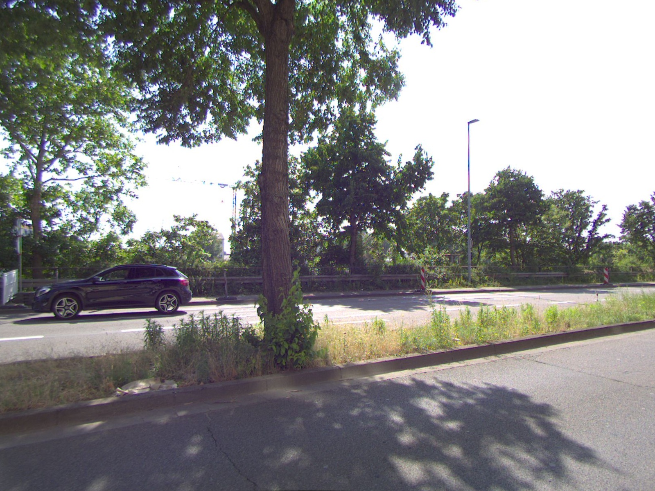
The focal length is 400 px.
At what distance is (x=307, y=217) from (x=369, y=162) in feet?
20.8

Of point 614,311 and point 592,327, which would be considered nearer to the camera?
point 592,327

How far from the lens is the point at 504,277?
27.2 m

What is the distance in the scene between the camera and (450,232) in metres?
33.0

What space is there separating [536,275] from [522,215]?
4.29 meters

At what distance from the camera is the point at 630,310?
32.4 ft

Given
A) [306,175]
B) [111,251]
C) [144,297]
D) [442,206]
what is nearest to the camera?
[144,297]

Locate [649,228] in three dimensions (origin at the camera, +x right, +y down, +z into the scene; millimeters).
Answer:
(32093, -1589, 42057)

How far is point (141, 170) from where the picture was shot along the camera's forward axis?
1998cm

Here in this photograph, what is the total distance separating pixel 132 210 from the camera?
69.7 ft

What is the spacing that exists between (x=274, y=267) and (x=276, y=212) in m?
0.75

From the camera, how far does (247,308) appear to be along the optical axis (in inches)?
465

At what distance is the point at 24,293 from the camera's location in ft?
44.6

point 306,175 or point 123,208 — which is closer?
point 123,208

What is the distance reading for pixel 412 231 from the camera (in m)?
31.8

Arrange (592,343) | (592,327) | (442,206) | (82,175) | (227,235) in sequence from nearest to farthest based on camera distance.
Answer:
1. (592,343)
2. (592,327)
3. (82,175)
4. (227,235)
5. (442,206)

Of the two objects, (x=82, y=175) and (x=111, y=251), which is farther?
(x=82, y=175)

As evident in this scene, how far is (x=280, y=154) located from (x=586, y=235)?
39.3 meters

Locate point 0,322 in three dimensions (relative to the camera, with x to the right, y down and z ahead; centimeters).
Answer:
(-755, 170, 892)

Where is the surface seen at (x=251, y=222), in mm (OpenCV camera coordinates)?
(-4258, -1240, 22372)

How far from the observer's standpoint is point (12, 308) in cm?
1197

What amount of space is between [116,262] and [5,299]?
4.58m

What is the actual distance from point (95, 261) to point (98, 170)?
555cm
